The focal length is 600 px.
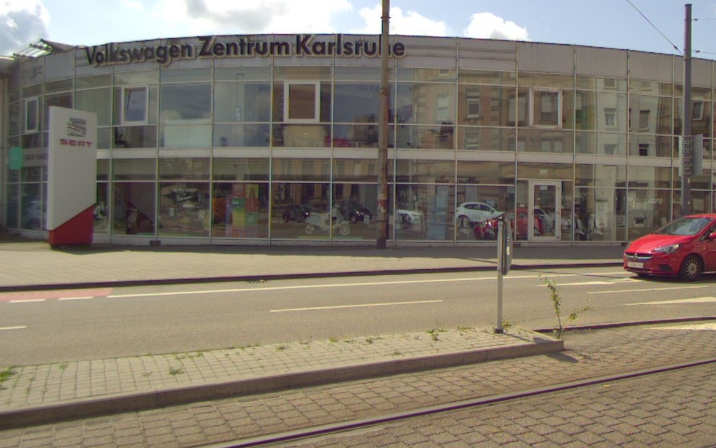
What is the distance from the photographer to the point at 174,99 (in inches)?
1063

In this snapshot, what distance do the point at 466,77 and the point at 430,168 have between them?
3615 mm

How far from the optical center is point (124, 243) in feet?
72.8

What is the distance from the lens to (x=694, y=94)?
73.3 feet

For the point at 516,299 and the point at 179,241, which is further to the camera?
the point at 179,241

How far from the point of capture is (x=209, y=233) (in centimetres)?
2227

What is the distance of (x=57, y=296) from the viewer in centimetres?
1117

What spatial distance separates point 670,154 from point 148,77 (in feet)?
67.6

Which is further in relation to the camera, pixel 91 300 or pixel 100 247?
pixel 100 247

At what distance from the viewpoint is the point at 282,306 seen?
930 centimetres

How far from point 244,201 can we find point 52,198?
6.23 metres

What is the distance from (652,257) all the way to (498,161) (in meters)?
9.20

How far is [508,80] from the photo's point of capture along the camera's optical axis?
22.3 metres

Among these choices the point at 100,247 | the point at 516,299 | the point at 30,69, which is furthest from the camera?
the point at 30,69

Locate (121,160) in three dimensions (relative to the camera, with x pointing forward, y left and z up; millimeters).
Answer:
(25177, 9243, 2469)

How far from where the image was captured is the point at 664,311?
26.8ft

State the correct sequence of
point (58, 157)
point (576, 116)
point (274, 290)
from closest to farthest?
point (274, 290) → point (58, 157) → point (576, 116)

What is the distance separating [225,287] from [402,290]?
11.4 ft

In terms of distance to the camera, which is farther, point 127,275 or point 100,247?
point 100,247

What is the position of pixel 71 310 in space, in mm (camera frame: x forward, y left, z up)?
(9323, 4081, -1190)

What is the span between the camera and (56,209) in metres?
22.1

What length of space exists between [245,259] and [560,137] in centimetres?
1218

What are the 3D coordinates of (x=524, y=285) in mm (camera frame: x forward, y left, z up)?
(11620, -3280, -1160)
